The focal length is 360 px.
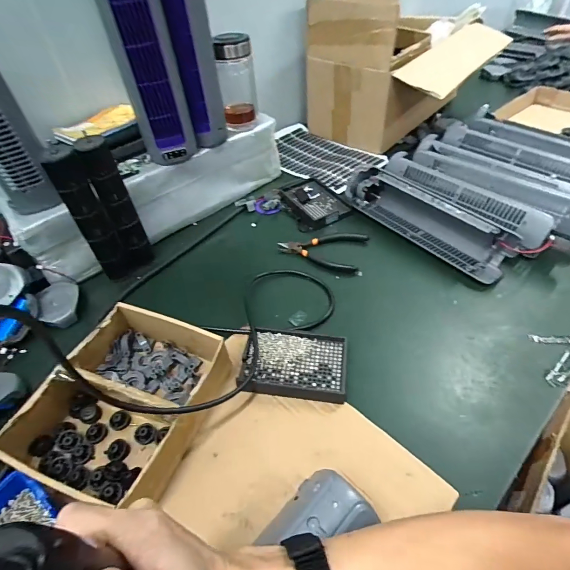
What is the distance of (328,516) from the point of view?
0.296m

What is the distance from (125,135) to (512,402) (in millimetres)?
674

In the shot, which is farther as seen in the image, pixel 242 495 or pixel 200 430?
pixel 200 430

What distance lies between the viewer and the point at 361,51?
0.726 m

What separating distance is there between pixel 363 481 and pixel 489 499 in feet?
0.410

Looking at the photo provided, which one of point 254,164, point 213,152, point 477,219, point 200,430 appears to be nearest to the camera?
point 200,430

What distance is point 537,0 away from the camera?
1354 mm

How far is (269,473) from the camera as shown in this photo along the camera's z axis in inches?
15.35

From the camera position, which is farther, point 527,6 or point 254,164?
point 527,6

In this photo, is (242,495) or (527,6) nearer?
(242,495)

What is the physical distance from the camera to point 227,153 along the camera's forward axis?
2.256 feet

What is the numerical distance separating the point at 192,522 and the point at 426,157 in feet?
2.137

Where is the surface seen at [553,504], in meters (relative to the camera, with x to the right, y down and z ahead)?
(0.503, 0.410, 0.675)

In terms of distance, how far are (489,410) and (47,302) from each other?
2.040ft

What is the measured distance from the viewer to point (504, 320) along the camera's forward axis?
1.660 feet

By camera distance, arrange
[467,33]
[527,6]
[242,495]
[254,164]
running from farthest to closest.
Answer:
[527,6] > [467,33] > [254,164] > [242,495]

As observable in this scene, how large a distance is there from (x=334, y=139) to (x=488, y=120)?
1.073ft

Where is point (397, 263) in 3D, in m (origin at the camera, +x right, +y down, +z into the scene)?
(0.184, -0.035, 0.588)

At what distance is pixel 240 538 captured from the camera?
1.152 feet

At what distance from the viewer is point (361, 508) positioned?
0.992 ft

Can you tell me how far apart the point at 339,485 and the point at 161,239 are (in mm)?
501

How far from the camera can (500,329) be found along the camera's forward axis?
49.8cm

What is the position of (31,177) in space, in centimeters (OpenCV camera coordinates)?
(-36.9, -15.6, 52.6)
